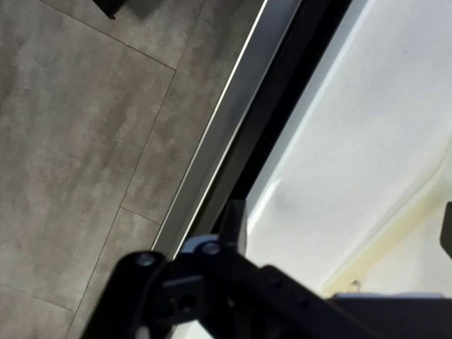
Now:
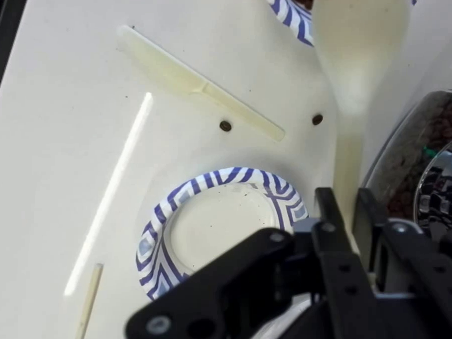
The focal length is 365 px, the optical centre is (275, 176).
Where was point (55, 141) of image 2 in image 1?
[407, 96]
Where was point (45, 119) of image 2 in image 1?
[405, 61]
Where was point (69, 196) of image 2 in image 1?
[397, 185]
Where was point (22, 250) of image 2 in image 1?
[315, 251]
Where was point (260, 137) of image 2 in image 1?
out of view
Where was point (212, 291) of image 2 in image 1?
on the gripper
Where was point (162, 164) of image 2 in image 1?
out of view
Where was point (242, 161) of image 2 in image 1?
out of view
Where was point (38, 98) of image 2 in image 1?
[406, 26]
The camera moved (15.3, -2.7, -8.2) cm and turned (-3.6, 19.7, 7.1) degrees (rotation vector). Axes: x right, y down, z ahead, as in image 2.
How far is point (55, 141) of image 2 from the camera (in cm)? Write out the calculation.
Same point in image 1: (407, 96)
Lens distortion: small
With the camera's turn undone = (407, 96) rotated by (3.6, -19.7, -7.1) degrees = (266, 69)
Disparity in x = 266 - 55 = 211 px
Pixels from centre = 266 - 275 = -9 px
Depth = (focal length × move right - pixels from centre × move ahead) / disparity = (365 × 15.3 - (-9) × (-8.2)) / 211 = (5584.5 - 73.8) / 211 = 5510.7 / 211 = 26.1 cm
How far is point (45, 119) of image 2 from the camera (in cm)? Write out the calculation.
Same point in image 1: (405, 61)
Lens distortion: small
With the camera's turn undone = (405, 61) rotated by (3.6, -19.7, -7.1) degrees = (260, 35)
Disparity in x = 260 - 45 = 215 px
Pixels from centre = 260 - 275 = -15 px
Depth = (focal length × move right - pixels from centre × move ahead) / disparity = (365 × 15.3 - (-15) × (-8.2)) / 215 = (5584.5 - 123) / 215 = 5461.5 / 215 = 25.4 cm
